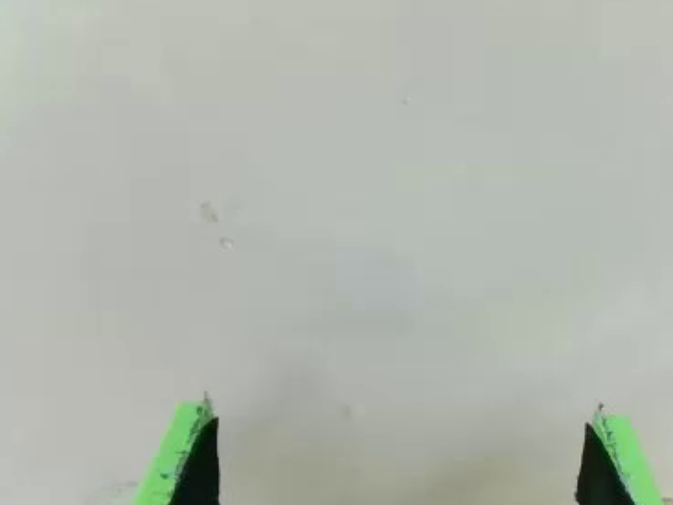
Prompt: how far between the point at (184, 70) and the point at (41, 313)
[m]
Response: 0.113 m

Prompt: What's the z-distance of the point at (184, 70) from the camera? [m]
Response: 0.258 m

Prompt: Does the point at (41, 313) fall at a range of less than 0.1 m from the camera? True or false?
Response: false

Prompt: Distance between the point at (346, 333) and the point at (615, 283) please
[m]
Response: 0.099 m

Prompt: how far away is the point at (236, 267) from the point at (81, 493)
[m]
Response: 0.108 m

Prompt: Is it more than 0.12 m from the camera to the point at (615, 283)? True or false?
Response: true

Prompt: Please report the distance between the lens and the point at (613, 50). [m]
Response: 0.234 m

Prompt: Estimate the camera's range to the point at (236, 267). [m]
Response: 0.244 m

